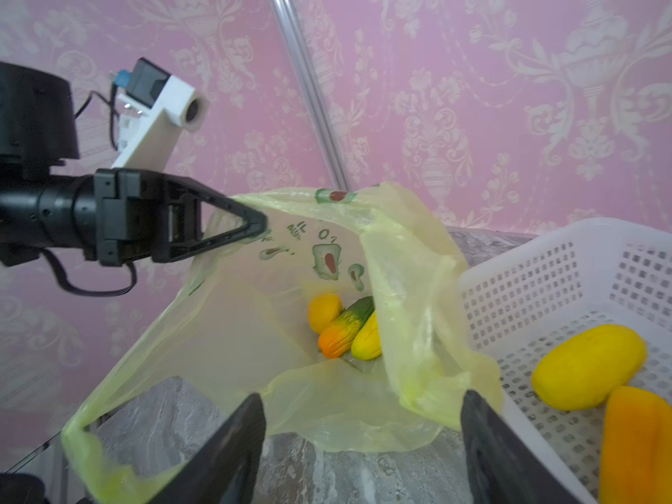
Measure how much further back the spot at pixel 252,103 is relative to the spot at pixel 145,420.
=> 0.186 metres behind.
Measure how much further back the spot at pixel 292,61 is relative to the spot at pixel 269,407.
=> 0.426 metres behind.
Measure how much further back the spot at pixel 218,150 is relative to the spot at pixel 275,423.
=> 0.359 metres behind.
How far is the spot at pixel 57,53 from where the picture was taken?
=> I'd estimate 0.492 metres.
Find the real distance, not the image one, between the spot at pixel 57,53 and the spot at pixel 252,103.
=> Looks like 0.321 metres.
